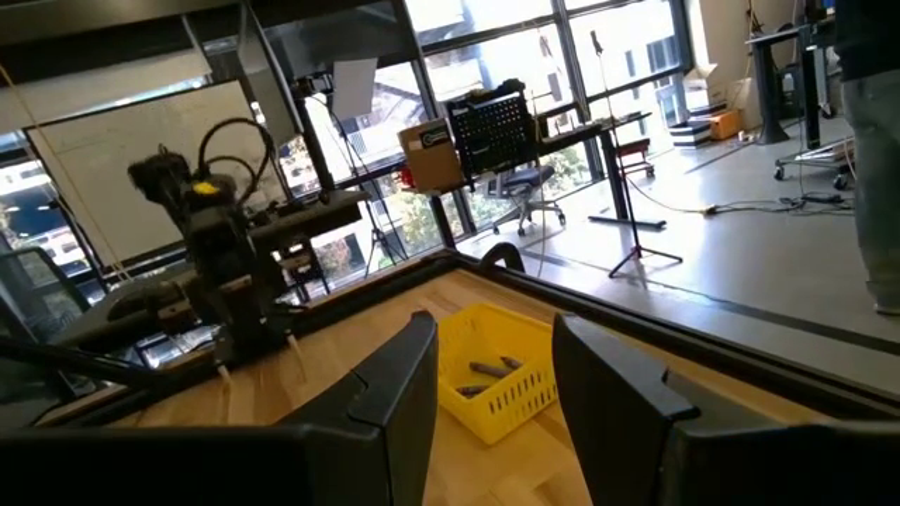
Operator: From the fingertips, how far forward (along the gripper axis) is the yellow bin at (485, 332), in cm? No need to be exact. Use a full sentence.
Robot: The forward distance from the fingertips along the gripper's axis to the yellow bin at (485, 332) is 35 centimeters.
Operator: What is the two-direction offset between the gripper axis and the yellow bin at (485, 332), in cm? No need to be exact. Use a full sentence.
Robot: Aligning the claw with the yellow bin at (485, 332) in the gripper's own frame takes 2 centimeters to the right and 20 centimeters down.
